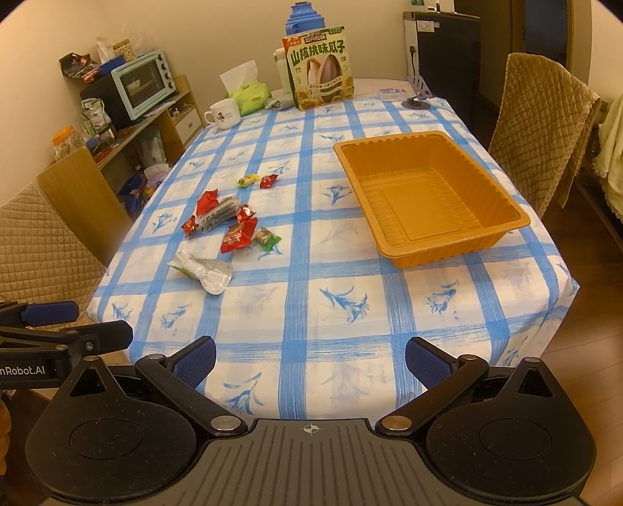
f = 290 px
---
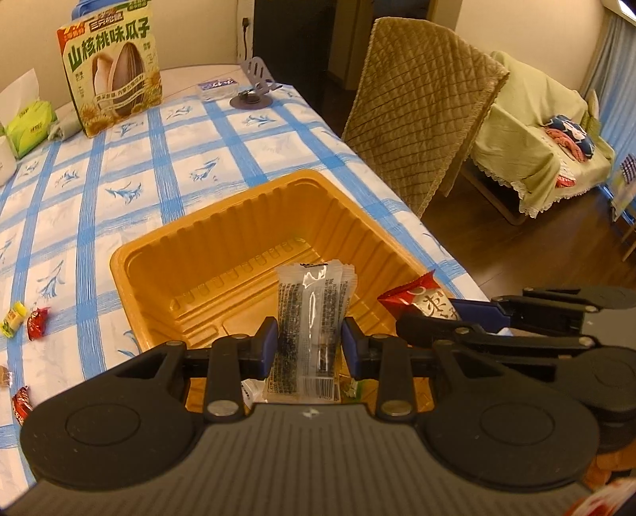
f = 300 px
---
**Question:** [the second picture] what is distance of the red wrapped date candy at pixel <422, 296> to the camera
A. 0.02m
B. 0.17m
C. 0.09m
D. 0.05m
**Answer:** B. 0.17m

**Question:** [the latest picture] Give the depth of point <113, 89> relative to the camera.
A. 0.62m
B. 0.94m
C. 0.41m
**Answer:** C. 0.41m

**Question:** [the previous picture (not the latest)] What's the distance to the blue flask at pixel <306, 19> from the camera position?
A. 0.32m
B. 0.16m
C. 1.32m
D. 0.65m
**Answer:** D. 0.65m

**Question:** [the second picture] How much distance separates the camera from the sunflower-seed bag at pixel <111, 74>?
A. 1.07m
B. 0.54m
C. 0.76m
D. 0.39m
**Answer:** D. 0.39m

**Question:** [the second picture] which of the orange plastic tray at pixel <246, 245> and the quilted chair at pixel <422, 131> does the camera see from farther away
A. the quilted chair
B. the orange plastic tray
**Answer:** A. the quilted chair

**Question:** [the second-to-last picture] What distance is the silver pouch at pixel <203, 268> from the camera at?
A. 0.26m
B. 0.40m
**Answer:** B. 0.40m

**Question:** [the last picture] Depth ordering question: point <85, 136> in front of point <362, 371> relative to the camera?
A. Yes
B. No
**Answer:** B. No

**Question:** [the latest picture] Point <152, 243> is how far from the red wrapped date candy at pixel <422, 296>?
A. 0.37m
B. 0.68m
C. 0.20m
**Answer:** C. 0.20m

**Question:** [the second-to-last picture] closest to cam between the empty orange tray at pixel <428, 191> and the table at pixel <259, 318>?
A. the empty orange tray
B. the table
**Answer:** B. the table

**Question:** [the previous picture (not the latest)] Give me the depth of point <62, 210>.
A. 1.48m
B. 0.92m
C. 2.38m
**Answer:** B. 0.92m

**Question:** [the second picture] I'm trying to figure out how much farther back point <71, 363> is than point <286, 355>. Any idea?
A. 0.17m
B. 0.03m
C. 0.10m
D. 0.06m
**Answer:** D. 0.06m

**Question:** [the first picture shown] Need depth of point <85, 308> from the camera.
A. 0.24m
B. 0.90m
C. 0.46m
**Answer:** B. 0.90m

